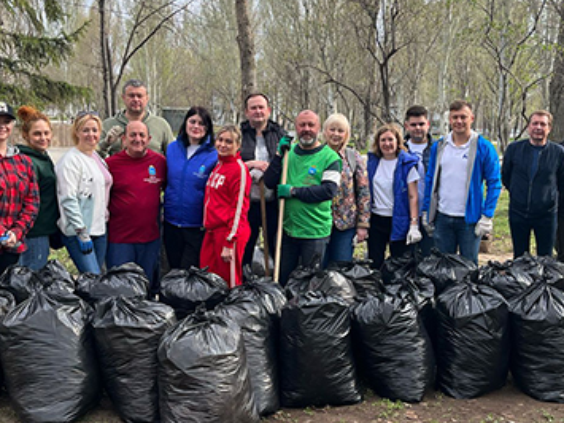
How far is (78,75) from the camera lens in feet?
115

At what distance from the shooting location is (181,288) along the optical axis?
3.94 meters

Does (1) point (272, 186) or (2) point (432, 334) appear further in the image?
(1) point (272, 186)

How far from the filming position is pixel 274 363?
352 centimetres

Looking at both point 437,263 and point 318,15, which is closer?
point 437,263

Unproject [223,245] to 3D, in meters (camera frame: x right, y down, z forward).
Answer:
(-0.42, 0.24, 4.49)

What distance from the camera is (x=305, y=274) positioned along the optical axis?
13.3 feet

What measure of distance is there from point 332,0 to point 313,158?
14.4 metres

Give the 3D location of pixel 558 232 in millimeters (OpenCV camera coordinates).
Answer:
(2661, 207, 5789)

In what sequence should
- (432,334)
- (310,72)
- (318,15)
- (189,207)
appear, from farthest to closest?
(310,72) → (318,15) → (189,207) → (432,334)

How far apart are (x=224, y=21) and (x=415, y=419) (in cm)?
2603

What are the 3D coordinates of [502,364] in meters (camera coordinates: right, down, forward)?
(1.33, 0.92, 3.66)

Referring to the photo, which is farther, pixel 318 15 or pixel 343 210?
pixel 318 15

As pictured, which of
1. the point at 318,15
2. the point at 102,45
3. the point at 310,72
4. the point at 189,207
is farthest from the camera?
the point at 310,72

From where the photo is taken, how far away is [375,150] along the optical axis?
5.04 m

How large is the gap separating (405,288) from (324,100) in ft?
70.8

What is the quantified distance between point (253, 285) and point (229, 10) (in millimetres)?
24752

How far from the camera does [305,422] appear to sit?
337cm

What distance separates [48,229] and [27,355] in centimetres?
136

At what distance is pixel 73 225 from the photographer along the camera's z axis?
170 inches

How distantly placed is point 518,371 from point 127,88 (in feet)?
11.1

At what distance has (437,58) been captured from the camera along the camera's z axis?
77.2 ft

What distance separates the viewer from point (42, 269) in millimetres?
4107
